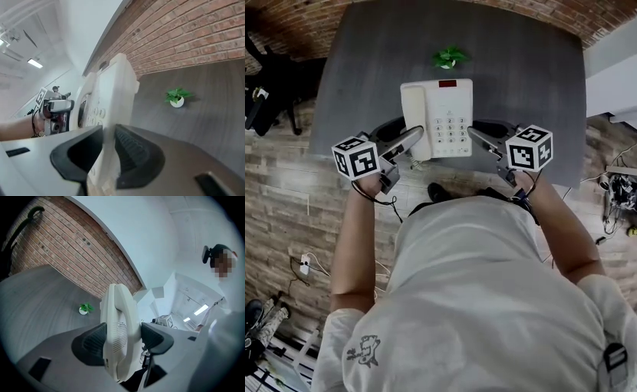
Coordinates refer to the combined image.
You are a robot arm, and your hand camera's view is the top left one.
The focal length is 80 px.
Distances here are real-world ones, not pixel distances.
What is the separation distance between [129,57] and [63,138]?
1.07 meters

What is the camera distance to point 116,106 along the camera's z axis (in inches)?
4.56

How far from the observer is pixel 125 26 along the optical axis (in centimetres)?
66.1

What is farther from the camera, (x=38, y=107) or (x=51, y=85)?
(x=51, y=85)

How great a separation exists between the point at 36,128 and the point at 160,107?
0.56 m

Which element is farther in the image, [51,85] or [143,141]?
[51,85]

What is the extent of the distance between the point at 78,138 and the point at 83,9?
1256mm

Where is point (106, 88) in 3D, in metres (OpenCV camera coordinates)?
(-0.025, -0.015, 0.127)

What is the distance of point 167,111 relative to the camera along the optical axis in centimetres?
40.5

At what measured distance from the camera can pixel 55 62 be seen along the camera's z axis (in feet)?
11.41

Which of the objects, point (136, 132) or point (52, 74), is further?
point (52, 74)

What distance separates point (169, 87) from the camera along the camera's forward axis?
20.76 inches

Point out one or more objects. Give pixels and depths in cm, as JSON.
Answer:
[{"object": "telephone", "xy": [110, 106], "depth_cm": 11.5}]

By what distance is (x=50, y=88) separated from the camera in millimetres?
3599

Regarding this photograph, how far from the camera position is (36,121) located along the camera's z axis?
199 mm

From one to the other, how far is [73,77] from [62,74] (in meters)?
0.69

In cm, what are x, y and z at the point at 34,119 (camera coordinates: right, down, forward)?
(-29.0, 8.6, 20.0)

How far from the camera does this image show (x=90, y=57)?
154.7cm
